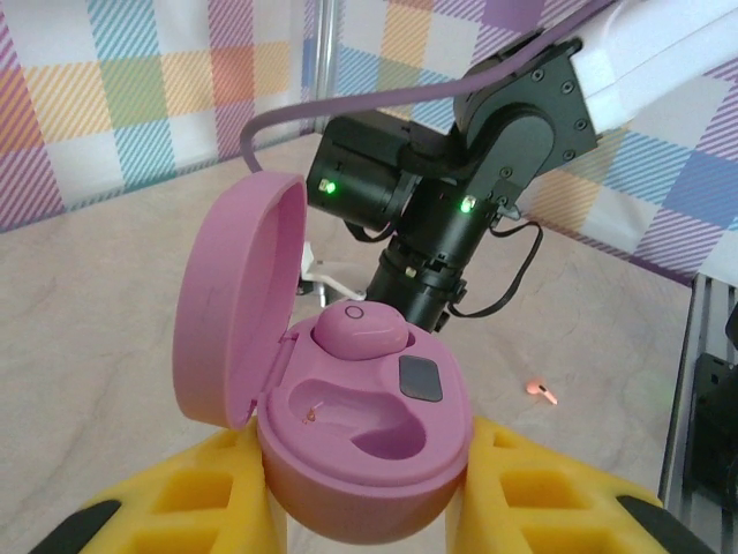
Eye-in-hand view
In this picture, how far from the camera is pixel [625, 289], in metres? Just the number. 0.614
In this picture, how far from the camera is pixel [349, 147], in metres? Just the number. 0.272
In this picture, how far from the camera is pixel [655, 179], in metres? Just the number. 0.658
In this picture, how far from the camera is pixel [269, 84], in metres? Just the number. 0.816
In this picture, how far from the camera is pixel [25, 384], in metres? Just the number. 0.373
